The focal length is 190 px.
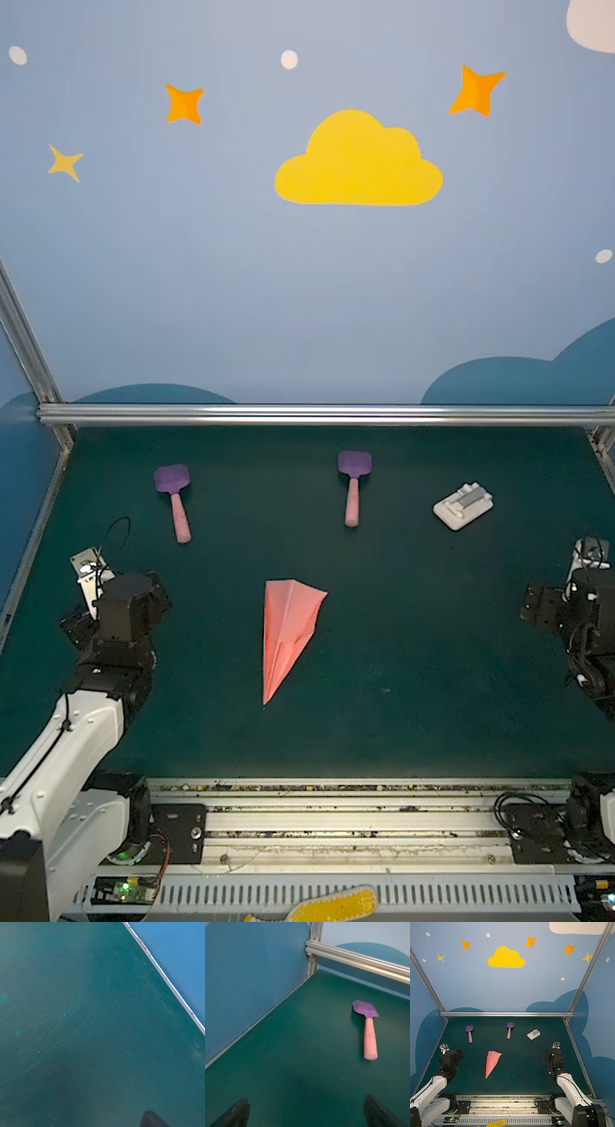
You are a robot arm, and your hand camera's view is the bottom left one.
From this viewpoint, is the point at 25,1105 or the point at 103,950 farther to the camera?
the point at 103,950

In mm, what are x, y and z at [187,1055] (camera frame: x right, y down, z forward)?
(93, 33, 264)

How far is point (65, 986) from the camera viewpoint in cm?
26.0

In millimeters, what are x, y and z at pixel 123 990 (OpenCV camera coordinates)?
(26, -45, 284)

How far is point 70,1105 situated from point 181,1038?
0.516ft

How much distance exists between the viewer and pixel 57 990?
0.253 meters

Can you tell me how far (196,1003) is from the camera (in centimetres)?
31.7

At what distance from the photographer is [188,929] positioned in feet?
0.993

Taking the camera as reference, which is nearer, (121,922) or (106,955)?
(106,955)

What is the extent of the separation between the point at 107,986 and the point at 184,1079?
13.7 cm

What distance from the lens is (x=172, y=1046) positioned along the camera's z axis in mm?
264

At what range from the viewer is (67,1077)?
20.7cm

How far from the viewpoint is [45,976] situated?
25.8cm

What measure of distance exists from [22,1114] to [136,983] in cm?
22.2

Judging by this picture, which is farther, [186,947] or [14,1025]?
[186,947]

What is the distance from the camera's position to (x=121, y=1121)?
0.206m

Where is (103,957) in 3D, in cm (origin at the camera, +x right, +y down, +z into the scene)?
(-0.2, -9.8, 30.4)

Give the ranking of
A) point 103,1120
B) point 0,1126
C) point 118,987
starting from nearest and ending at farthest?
point 0,1126 → point 103,1120 → point 118,987

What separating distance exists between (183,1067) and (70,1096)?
0.135 metres

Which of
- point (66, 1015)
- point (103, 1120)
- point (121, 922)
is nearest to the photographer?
point (103, 1120)

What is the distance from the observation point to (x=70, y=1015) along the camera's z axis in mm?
243

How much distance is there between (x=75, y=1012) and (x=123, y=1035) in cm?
6.5

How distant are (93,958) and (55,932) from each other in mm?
78
